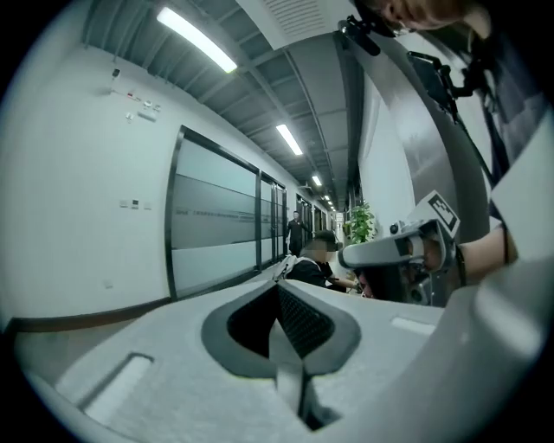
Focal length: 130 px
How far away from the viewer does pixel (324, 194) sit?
508.3 cm
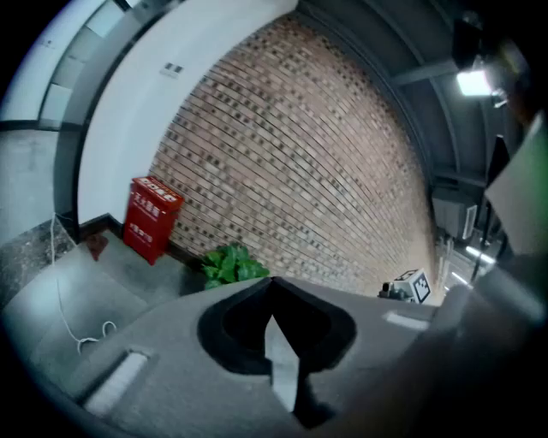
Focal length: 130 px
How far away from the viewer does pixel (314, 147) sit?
91.9 cm
